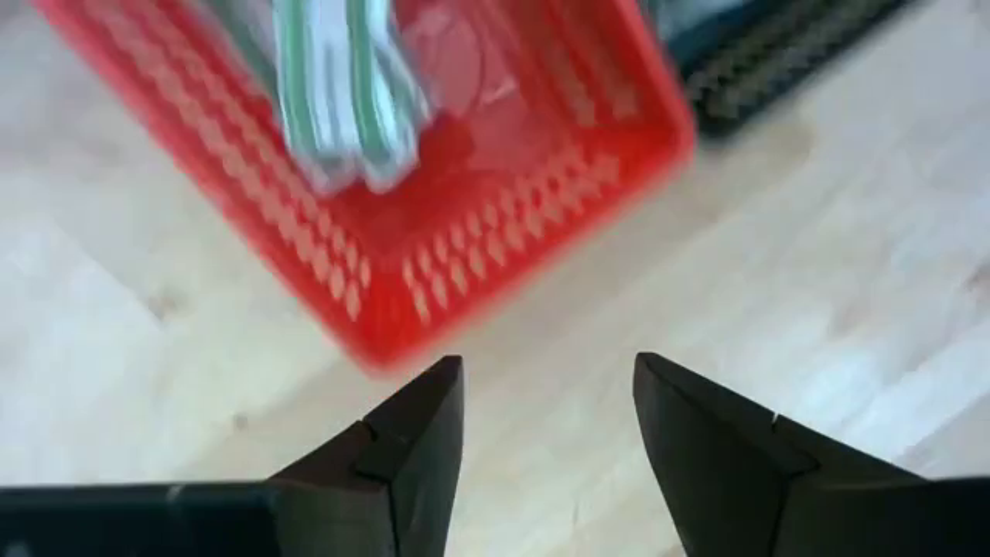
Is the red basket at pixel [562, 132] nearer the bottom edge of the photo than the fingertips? No
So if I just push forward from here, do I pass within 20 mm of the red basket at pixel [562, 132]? No
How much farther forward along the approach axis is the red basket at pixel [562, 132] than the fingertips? 92 mm
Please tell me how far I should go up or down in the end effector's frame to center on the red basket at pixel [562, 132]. 45 mm up
